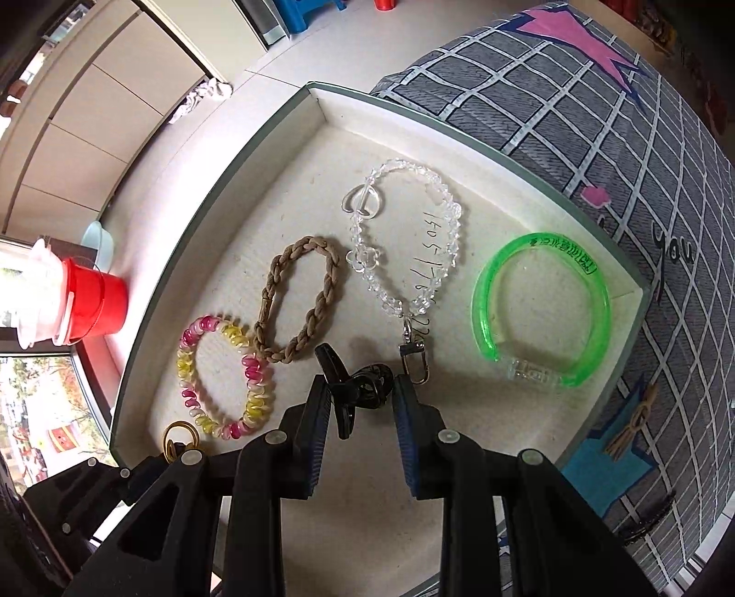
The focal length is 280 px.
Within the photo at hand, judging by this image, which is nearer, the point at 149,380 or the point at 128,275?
the point at 149,380

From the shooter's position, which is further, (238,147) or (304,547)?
(238,147)

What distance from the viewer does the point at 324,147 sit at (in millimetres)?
145

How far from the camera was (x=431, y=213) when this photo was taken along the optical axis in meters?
0.130

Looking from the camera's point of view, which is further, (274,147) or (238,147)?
(238,147)

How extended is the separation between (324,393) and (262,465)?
0.044 meters

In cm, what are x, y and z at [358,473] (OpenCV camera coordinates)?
(-0.1, 8.1, 12.8)

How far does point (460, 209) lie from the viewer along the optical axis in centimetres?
12.6

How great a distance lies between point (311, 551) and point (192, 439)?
106 millimetres

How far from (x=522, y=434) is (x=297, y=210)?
0.166 metres

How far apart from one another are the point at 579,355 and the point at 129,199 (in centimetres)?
156.9

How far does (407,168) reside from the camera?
0.133m

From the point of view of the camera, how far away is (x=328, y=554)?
0.129 m

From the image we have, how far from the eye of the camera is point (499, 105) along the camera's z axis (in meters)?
0.128

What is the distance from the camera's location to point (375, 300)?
0.432ft

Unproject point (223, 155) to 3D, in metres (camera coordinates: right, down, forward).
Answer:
(-0.502, -0.582, 0.831)

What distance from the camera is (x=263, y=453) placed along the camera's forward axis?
6.8cm
